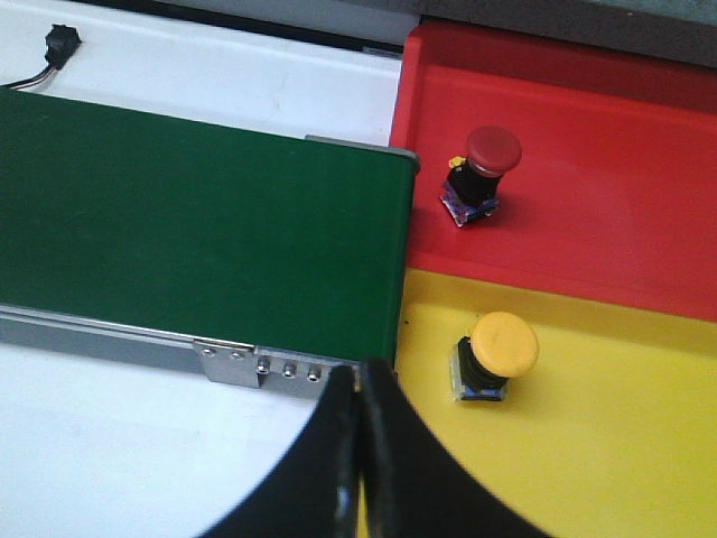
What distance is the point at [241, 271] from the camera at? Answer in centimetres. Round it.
It's about 32 cm away.
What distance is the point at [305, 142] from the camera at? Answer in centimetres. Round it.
It's about 37 cm away.
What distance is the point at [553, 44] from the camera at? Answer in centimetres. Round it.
It's about 48 cm away.
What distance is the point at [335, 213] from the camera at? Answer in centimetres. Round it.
It's about 35 cm away.
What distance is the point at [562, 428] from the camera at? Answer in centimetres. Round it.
It's about 36 cm away.
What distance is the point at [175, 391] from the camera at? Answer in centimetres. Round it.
It's about 35 cm away.
